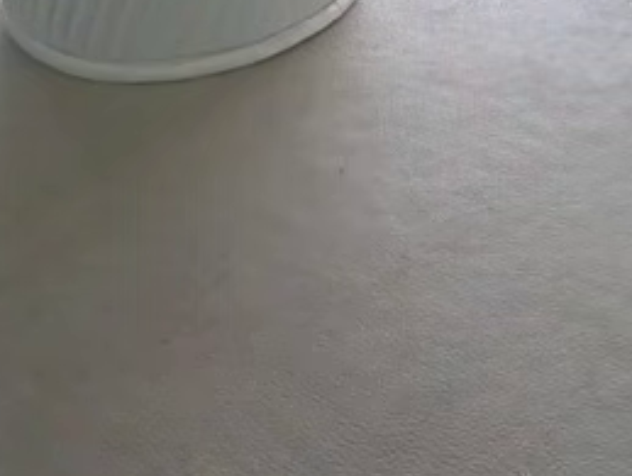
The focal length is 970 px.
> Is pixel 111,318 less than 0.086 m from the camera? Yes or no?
No
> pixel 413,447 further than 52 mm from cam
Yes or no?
Yes
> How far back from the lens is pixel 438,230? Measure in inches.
Roughly 6 in.
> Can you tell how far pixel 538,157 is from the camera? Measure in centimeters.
Around 16 cm.
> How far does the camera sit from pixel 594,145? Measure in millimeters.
The camera is 159 mm from pixel 594,145.
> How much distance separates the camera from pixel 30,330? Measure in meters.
Depth: 0.13 m.
